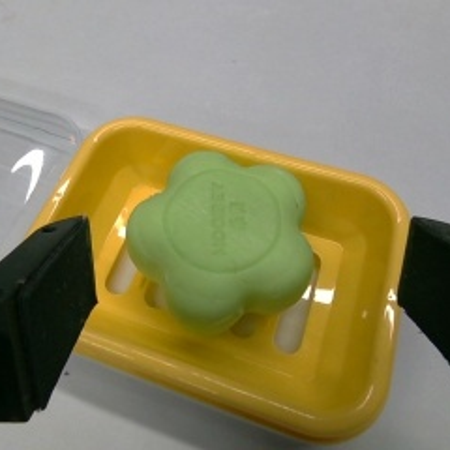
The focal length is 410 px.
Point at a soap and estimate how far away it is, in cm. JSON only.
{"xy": [220, 242], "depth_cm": 12.9}
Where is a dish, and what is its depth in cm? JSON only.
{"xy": [362, 216], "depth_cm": 15.7}
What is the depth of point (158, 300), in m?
0.161
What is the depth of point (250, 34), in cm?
24.4
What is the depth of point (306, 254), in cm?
13.2
